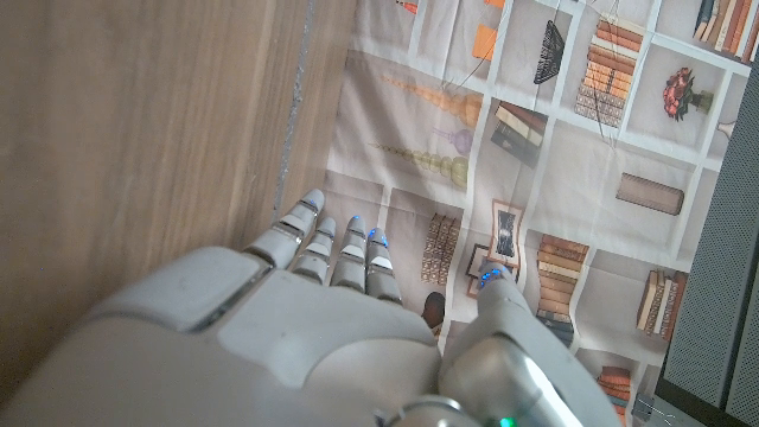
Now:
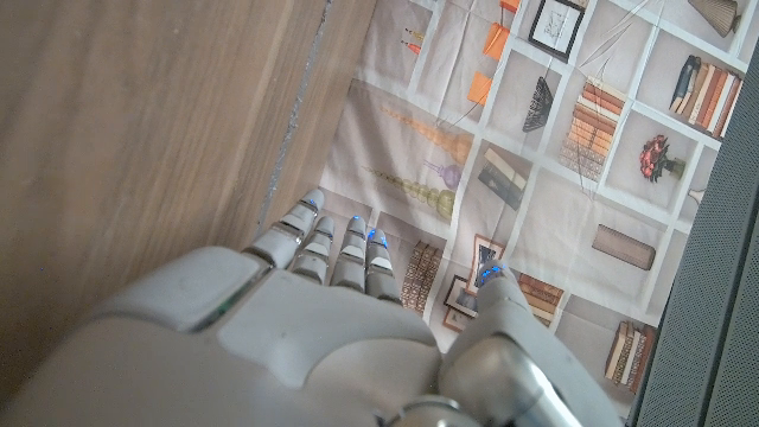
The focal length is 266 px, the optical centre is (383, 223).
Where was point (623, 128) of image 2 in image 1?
[643, 66]
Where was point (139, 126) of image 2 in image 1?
[133, 85]
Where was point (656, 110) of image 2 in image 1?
[678, 41]
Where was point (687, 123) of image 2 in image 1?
[713, 51]
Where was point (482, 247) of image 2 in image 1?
[500, 212]
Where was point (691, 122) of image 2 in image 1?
[718, 49]
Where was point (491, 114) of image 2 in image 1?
[499, 69]
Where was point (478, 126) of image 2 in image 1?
[486, 84]
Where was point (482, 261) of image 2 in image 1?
[501, 227]
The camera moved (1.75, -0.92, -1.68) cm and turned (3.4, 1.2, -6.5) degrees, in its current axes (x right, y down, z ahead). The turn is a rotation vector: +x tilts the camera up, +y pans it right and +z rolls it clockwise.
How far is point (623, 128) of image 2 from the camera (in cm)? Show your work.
Same point in image 1: (643, 66)
Lens distortion: small, but non-square pixels can throw off triangulation
Depth ≈ 56.5 cm
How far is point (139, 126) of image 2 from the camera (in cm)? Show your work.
Same point in image 1: (133, 85)
Lens distortion: small, but non-square pixels can throw off triangulation
Depth ≈ 9.7 cm
